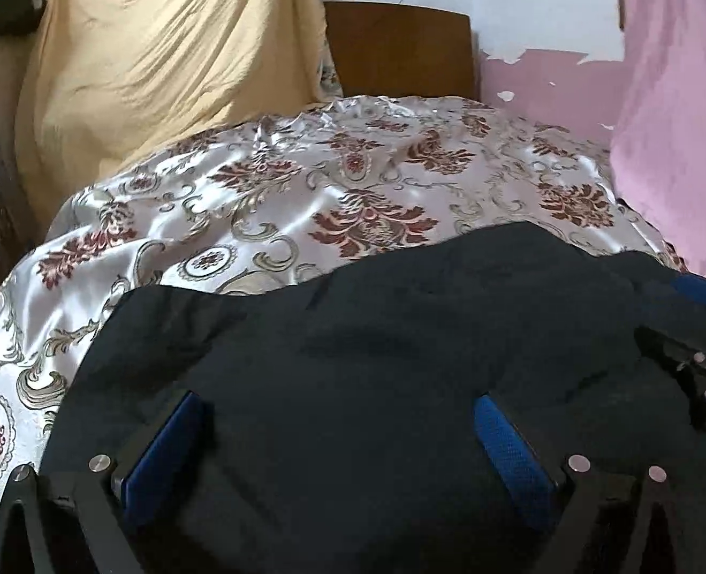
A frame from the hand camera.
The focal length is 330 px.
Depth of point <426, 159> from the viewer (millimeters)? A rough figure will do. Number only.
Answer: 600
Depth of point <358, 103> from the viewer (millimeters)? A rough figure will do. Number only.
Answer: 1100
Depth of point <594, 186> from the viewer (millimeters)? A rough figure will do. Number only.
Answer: 498
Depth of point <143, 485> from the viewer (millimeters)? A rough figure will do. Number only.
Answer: 59
